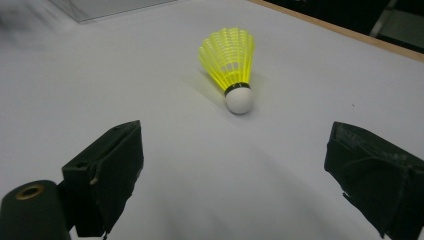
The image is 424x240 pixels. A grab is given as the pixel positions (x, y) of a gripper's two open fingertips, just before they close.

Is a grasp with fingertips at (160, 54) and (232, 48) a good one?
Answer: No

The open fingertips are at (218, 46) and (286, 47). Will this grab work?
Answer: No

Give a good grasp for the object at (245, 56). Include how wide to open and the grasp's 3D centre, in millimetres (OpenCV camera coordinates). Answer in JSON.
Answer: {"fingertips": [[188, 58], [262, 55]], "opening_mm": 84, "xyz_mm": [16, -69, 239]}

